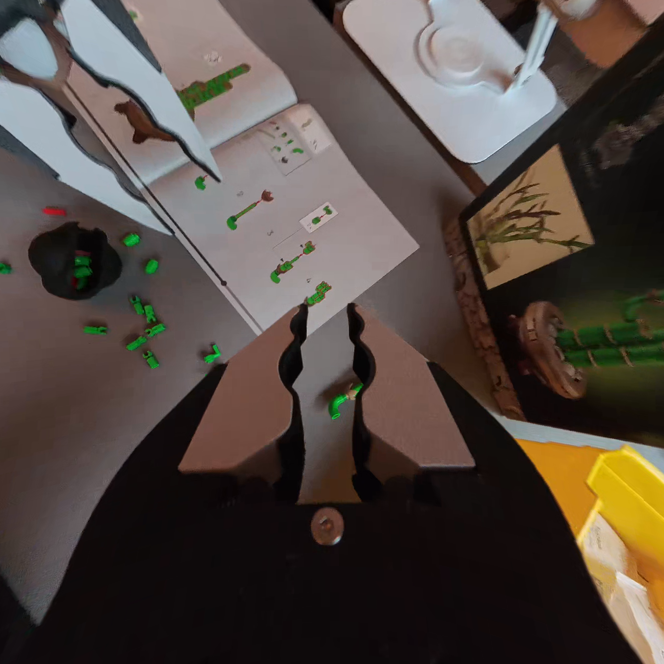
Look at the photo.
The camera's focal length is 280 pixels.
[INFO] the white tray located at (449, 90) depth value: 12 inches
[INFO] the yellow bin located at (628, 503) camera depth: 8 inches
[INFO] point (299, 227) depth value: 10 inches
